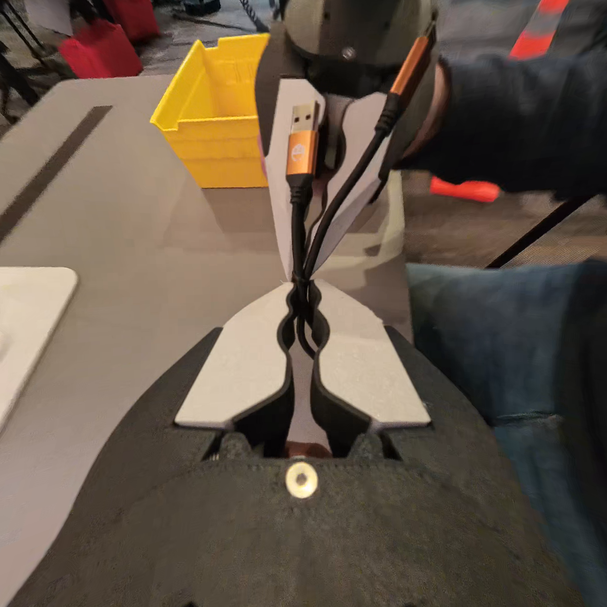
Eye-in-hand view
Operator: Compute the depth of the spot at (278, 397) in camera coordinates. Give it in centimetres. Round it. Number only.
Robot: 7
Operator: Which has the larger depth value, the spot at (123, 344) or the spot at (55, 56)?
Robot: spot at (55, 56)
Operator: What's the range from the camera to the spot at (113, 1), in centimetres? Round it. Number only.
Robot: 218
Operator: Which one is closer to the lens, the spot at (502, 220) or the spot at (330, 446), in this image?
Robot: spot at (330, 446)
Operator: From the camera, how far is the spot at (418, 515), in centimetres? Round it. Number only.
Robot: 4
